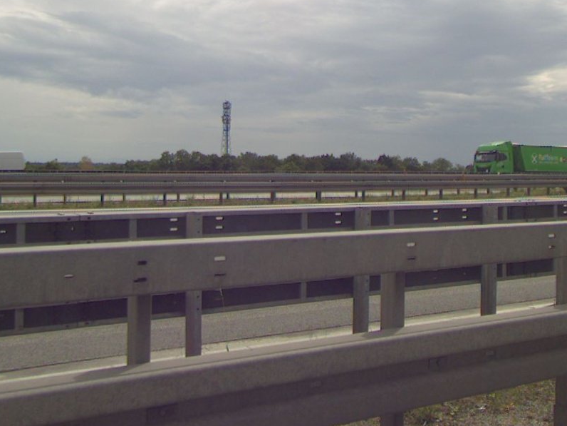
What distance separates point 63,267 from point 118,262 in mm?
753

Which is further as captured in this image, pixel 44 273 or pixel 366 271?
pixel 44 273

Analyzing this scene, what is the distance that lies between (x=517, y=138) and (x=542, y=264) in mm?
66056

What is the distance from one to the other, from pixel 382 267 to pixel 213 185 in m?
19.7

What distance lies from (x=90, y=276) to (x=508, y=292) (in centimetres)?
500

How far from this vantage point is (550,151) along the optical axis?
6875cm

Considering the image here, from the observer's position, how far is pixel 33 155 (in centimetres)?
4535

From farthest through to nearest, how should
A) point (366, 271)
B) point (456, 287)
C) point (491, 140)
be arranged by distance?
1. point (491, 140)
2. point (456, 287)
3. point (366, 271)

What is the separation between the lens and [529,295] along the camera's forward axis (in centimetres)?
809

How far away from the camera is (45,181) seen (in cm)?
1976

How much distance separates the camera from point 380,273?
133 inches

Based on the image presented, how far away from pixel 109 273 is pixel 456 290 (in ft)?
13.8

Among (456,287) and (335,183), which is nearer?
(456,287)

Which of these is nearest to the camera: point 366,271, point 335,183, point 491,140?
point 366,271

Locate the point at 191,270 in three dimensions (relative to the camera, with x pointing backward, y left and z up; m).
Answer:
(-8.99, 1.18, -0.70)

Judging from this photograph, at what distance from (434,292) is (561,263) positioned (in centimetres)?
388

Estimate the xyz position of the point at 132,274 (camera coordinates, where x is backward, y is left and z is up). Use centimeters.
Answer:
(-874, 187, -72)

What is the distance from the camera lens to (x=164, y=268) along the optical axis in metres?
9.20

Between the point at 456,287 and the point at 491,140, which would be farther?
the point at 491,140

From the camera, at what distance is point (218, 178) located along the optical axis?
2275 centimetres

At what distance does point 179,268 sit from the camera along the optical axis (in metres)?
9.41

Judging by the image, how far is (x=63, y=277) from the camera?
8.30 metres

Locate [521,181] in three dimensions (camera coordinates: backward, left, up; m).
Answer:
(-31.31, -10.52, 1.38)
